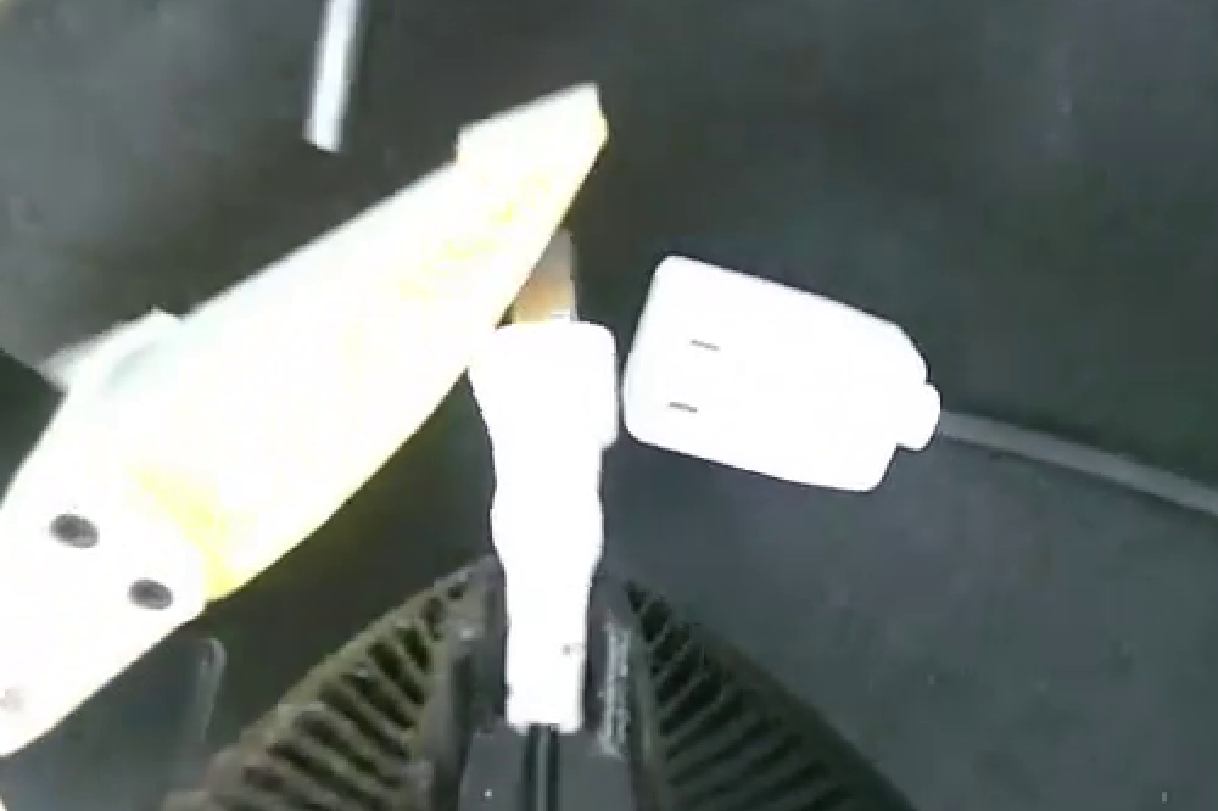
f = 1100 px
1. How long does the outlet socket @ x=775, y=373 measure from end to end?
56 mm
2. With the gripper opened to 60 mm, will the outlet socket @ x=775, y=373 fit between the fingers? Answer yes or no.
yes
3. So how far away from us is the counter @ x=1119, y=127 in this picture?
188 mm
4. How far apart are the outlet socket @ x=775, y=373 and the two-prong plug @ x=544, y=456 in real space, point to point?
74 mm
